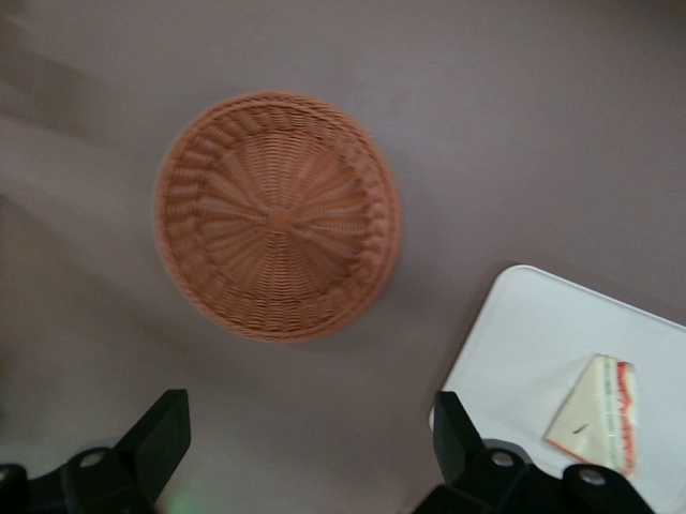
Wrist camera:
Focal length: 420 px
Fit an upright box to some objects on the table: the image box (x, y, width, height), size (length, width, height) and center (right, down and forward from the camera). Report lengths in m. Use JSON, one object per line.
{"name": "brown wicker basket", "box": [155, 91, 246, 252], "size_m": [0.283, 0.282, 0.060], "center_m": [-0.078, -0.044, 0.510]}

